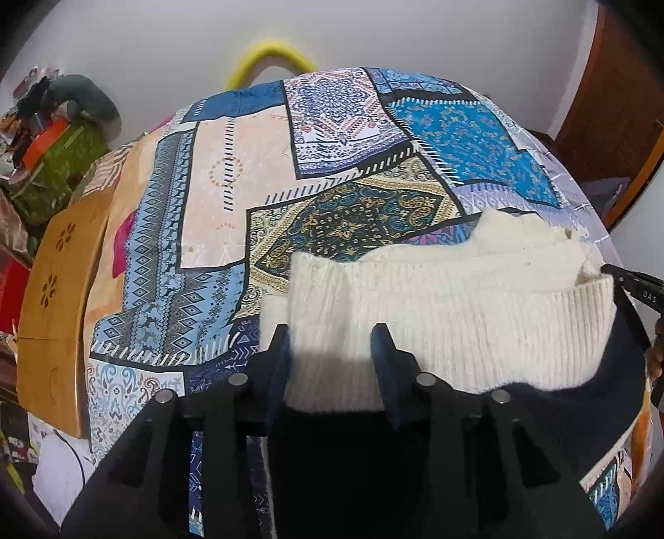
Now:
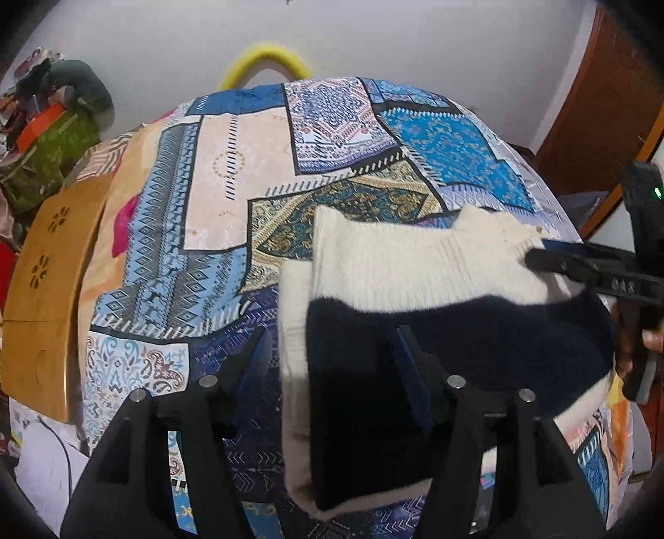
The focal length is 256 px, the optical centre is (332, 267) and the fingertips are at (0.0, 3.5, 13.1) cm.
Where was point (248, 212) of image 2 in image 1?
[247, 223]
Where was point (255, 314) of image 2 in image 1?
[242, 350]
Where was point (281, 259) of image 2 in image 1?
[278, 279]
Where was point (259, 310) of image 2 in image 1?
[247, 344]
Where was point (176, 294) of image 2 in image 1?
[172, 318]
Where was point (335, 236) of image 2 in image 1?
[308, 281]
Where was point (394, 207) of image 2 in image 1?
[404, 212]
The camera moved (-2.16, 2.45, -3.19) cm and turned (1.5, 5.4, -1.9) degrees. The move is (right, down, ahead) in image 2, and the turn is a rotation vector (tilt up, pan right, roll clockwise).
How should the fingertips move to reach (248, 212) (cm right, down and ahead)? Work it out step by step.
Match in image 1: (247, 223)
Lens distortion: small
Without the rotation = (247, 223) rotated by (-1.5, -5.4, 1.9) degrees = (221, 225)
Parallax in x = 221 - 248 = -27 px
Pixels from centre = 221 - 332 = -111 px
Depth = (focal length * move right - pixels from centre * move ahead) / parallax = (256 * (-2.16) - (-111) * (-3.19)) / (-27) = (-552.96 - 354.09) / (-27) = -907.05 / (-27) = 33.6 cm
Right of the camera: about -11.8 cm
Down from the camera: about -7.7 cm
From the fingertips = (right, down, depth) - fingertips = (-11.8, -7.7, 33.6) - (0.0, 3.5, 13.1) = (-11.8, -11.2, 20.5) cm
Would closing now pinch that exact spot? no
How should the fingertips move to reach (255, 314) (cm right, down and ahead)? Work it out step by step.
Match in image 1: (242, 350)
Lens distortion: too large to triangulate
Depth: about 19.6 cm
Right of the camera: about -6.3 cm
Down from the camera: about 3.8 cm
From the fingertips = (right, down, depth) - fingertips = (-6.3, 3.8, 19.6) - (0.0, 3.5, 13.1) = (-6.3, 0.3, 6.5) cm
Would closing now pinch that exact spot? no
